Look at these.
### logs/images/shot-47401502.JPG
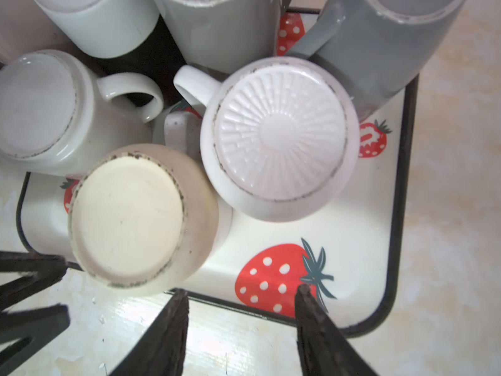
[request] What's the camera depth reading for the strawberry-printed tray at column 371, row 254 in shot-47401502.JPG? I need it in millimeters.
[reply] About 194mm.
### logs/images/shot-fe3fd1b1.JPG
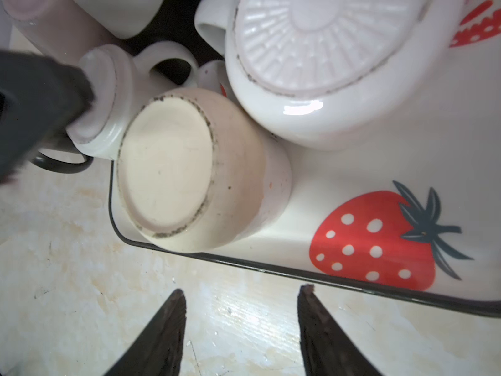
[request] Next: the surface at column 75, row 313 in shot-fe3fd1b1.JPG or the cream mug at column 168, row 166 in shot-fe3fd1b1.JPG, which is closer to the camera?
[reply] The cream mug at column 168, row 166 in shot-fe3fd1b1.JPG, I think.
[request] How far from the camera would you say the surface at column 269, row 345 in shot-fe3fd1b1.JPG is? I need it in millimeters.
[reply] Estimated at 178mm.
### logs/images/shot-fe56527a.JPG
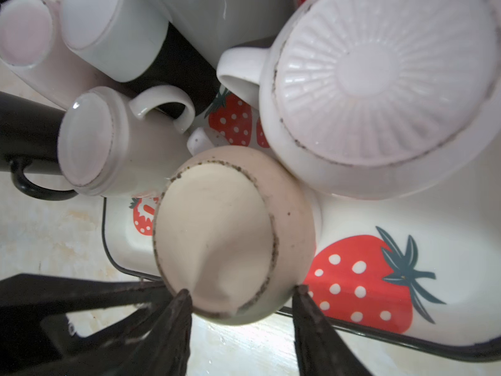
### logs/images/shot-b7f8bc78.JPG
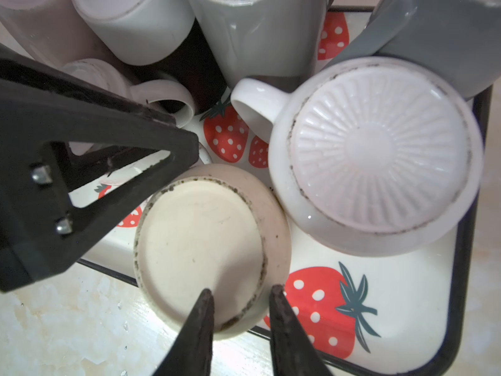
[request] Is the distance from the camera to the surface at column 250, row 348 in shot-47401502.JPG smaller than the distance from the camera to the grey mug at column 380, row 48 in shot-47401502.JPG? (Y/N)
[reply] N
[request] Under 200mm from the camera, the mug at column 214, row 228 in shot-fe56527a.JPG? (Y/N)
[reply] Y
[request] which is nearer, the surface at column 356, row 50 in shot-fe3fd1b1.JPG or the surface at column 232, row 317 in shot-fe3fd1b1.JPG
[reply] The surface at column 356, row 50 in shot-fe3fd1b1.JPG, it seems.
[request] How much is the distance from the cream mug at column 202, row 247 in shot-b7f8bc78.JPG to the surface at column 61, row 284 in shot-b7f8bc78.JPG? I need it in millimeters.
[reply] That's roughly 231mm.
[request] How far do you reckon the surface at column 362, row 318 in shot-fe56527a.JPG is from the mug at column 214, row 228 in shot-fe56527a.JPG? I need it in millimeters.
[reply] Looks like 125mm.
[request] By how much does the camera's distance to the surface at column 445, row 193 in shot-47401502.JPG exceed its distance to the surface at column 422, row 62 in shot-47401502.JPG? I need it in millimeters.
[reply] My estimate is 70mm.
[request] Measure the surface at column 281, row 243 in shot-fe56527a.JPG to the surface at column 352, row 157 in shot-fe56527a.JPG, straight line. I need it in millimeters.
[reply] Approximately 42mm.
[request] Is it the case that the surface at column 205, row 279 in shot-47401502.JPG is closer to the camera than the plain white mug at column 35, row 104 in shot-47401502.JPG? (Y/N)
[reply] N
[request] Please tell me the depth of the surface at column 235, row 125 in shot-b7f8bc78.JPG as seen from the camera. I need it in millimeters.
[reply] The depth is 202mm.
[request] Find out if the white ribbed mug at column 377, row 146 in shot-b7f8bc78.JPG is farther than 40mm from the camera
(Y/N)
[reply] Y
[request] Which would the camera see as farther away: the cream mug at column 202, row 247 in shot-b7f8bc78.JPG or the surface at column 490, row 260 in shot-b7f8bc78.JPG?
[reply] The surface at column 490, row 260 in shot-b7f8bc78.JPG lies farther out.
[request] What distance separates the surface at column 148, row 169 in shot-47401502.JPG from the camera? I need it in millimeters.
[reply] Roughly 112mm from the viewpoint.
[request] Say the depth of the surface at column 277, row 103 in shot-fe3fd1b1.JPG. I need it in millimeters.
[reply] About 88mm.
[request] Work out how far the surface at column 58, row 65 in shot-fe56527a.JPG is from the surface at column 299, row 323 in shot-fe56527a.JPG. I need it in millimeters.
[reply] My estimate is 226mm.
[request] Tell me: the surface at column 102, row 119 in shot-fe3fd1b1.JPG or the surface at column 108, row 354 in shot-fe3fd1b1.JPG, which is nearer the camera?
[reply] The surface at column 102, row 119 in shot-fe3fd1b1.JPG is closer to the camera.
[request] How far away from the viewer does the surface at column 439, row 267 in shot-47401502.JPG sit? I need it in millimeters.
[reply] I'd say 194mm.
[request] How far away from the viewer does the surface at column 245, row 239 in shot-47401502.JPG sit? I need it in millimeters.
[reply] Close to 201mm.
